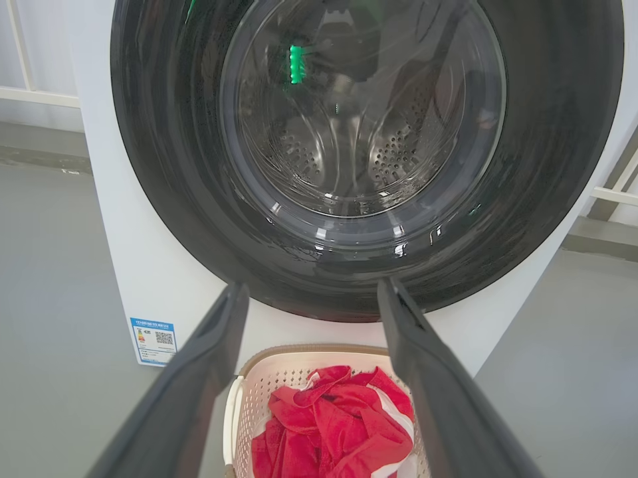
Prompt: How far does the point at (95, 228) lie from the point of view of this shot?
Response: Approx. 76.2 cm

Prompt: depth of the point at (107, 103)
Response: Approx. 29.9 cm

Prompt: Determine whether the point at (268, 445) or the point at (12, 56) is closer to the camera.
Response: The point at (268, 445)

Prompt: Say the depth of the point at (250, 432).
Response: Approx. 45.0 cm

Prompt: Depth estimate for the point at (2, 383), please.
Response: Approx. 47.4 cm

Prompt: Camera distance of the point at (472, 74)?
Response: Approx. 29.3 cm

